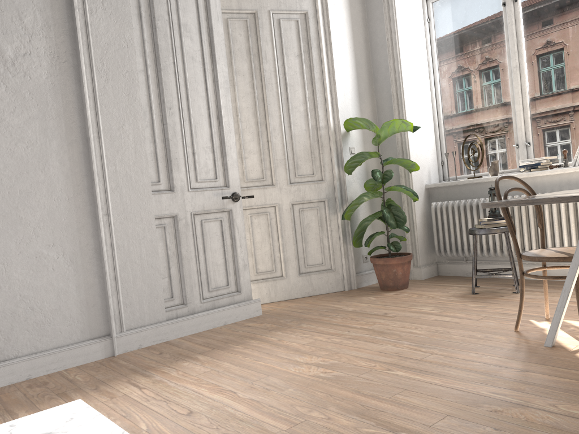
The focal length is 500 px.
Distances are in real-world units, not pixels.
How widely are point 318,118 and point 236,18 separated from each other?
1163 millimetres

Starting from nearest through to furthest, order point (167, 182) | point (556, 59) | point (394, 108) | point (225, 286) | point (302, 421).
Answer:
point (302, 421), point (167, 182), point (225, 286), point (556, 59), point (394, 108)

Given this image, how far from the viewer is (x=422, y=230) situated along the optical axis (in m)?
5.03

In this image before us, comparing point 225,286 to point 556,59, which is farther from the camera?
point 556,59

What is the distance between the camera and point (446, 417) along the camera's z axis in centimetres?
193

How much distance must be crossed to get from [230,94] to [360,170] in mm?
1609

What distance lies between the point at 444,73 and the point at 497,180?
2.51m

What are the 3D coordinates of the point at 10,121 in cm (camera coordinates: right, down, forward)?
(-168, -60, 302)

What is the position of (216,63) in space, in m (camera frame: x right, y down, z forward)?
(-0.58, -1.27, 4.01)

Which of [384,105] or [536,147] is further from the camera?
[384,105]

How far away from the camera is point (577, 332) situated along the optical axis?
2.80 metres

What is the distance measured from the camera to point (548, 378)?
2.19 metres

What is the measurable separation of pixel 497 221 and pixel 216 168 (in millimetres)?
2305

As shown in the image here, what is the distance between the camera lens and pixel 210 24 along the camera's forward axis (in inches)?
157

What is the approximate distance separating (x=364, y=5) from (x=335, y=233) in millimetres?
2395

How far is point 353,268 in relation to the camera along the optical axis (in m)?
4.84

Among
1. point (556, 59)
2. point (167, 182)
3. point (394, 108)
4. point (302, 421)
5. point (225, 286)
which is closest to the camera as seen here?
point (302, 421)

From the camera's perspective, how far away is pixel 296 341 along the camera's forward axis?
10.5ft

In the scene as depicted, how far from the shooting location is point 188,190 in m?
3.80

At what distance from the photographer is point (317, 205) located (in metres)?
4.76

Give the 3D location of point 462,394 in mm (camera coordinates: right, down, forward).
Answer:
(735, 733, 2125)

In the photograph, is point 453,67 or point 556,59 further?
point 453,67

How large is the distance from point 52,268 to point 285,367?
160 centimetres
